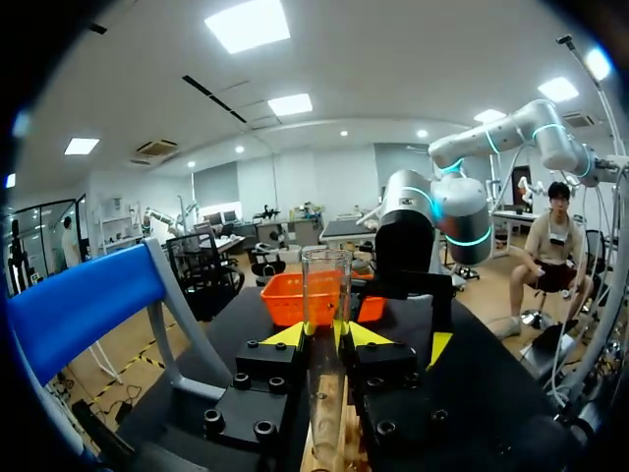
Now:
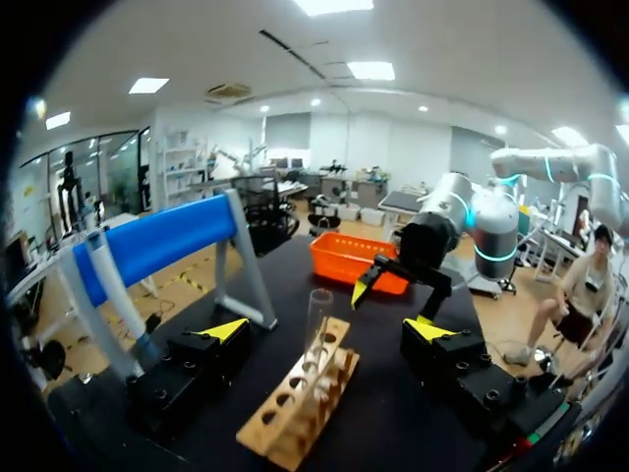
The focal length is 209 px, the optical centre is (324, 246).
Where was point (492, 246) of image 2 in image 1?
[468, 230]
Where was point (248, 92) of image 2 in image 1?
[174, 148]
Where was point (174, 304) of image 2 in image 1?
[141, 388]
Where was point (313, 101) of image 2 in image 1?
[237, 149]
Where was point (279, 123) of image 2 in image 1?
[207, 178]
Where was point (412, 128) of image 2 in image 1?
[335, 156]
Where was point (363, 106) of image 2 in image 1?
[285, 145]
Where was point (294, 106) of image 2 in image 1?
[220, 157]
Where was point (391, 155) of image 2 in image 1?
[320, 188]
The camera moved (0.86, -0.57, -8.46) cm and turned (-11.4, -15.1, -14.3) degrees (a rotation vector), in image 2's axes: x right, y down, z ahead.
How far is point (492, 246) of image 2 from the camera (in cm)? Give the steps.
In image 1: (468, 230)
Lens distortion: too large to triangulate
Depth by eye ≈ 30.3 cm
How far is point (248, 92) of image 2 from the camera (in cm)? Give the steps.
In image 1: (174, 148)
Lens distortion: too large to triangulate
Depth by eye ≈ 319.6 cm
